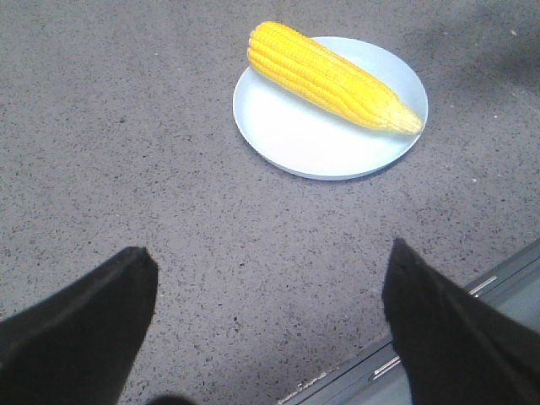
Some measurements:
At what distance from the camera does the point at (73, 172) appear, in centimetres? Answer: 38.2 centimetres.
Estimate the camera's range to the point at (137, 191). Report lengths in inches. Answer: 14.4 inches.
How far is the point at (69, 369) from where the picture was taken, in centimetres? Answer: 7.7 centimetres.
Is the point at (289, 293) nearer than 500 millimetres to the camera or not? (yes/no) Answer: Yes.
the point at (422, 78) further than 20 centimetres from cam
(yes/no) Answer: Yes.
